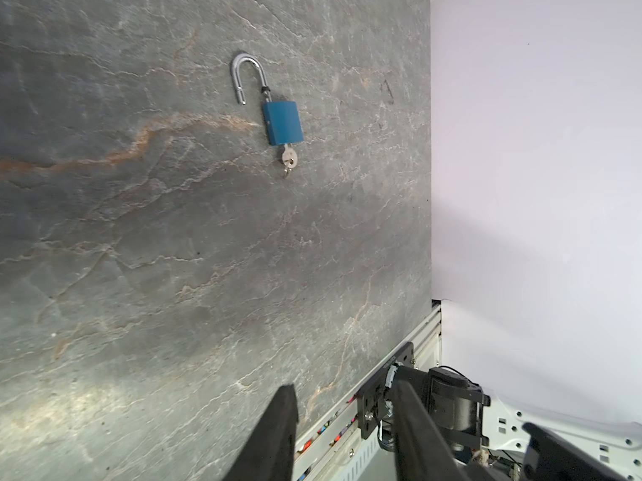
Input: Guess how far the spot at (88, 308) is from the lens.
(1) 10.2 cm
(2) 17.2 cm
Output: (2) 17.2 cm
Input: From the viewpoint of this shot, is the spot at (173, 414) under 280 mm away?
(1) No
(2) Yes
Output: (2) Yes
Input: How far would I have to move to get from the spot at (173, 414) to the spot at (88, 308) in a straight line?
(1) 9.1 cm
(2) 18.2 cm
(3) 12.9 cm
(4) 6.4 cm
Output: (1) 9.1 cm
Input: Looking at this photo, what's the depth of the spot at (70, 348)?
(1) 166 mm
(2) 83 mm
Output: (1) 166 mm
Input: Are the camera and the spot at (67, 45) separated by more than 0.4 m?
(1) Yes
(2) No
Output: (2) No
